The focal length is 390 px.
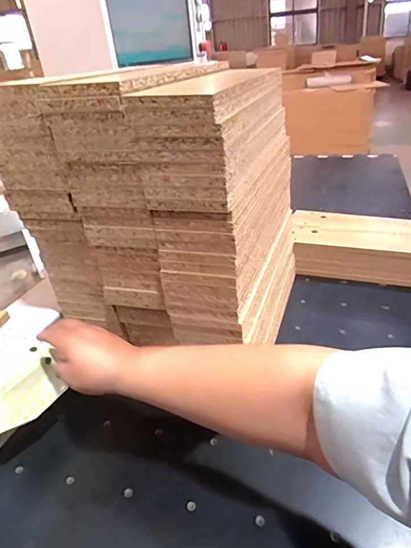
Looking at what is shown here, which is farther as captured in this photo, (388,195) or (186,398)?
(388,195)

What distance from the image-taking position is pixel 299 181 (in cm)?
116.5

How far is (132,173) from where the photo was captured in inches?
16.62

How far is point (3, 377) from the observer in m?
0.491

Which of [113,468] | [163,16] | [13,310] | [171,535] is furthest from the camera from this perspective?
[163,16]

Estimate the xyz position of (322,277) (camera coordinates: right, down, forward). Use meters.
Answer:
(0.242, 0.008, 0.790)

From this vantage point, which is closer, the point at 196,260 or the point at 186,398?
the point at 186,398

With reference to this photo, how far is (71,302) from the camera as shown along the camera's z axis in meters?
0.566

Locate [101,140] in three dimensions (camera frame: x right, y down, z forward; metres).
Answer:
(-0.103, -0.134, 0.413)

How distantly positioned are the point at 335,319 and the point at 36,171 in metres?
0.504

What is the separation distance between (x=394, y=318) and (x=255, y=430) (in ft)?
1.398

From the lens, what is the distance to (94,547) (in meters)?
0.403

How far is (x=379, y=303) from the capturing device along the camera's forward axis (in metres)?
0.689

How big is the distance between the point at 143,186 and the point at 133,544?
36.5 centimetres

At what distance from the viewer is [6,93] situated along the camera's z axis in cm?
42.7

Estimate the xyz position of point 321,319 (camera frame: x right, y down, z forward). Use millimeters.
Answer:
(206, 82, 678)

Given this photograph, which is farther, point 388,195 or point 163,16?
point 163,16

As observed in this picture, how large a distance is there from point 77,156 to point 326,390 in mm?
338

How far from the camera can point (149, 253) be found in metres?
0.475

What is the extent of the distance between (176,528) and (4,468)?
23.4cm

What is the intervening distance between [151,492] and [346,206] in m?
0.961

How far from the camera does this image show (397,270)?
2.343ft

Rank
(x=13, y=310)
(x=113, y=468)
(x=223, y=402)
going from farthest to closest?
(x=13, y=310)
(x=113, y=468)
(x=223, y=402)
